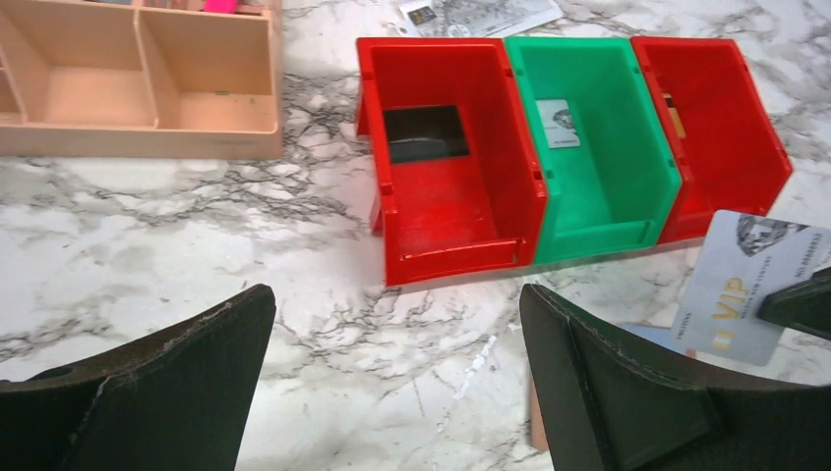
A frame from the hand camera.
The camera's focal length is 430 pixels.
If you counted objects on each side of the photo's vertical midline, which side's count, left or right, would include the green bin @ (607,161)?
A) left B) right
B)
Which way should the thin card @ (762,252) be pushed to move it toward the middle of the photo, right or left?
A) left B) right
A)
